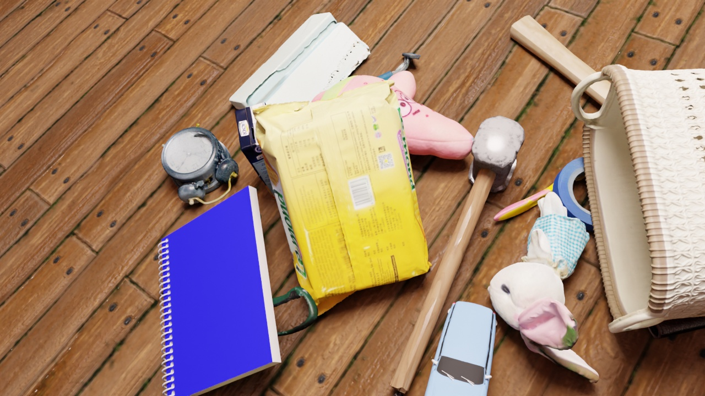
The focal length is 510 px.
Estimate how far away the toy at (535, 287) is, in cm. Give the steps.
Opposite edges: (553, 192), (565, 368)
Real size across the view ~ 18.9 cm
Size in the image = sqrt((565 - 553)**2 + (368 - 192)**2) = 176 px
Distance from the camera = focal length * real size / size in the image = 510 * 18.9 / 176 = 54.8 cm
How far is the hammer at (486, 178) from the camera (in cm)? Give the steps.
Opposite edges: (500, 115), (405, 392)
Real size across the view ~ 33.4 cm
Size in the image = sqrt((500 - 405)**2 + (392 - 115)**2) = 293 px
Distance from the camera = focal length * real size / size in the image = 510 * 33.4 / 293 = 58.1 cm
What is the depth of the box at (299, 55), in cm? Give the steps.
Opposite edges: (237, 109), (331, 14)
Real size across the view ~ 20.1 cm
Size in the image = sqrt((331 - 237)**2 + (109 - 14)**2) = 134 px
Distance from the camera = focal length * real size / size in the image = 510 * 20.1 / 134 = 76.5 cm
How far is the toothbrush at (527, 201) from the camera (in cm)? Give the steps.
Opposite edges: (493, 219), (551, 190)
Real size across the view ~ 7.8 cm
Size in the image = sqrt((551 - 493)**2 + (219 - 190)**2) = 65 px
Distance from the camera = focal length * real size / size in the image = 510 * 7.8 / 65 = 61.2 cm
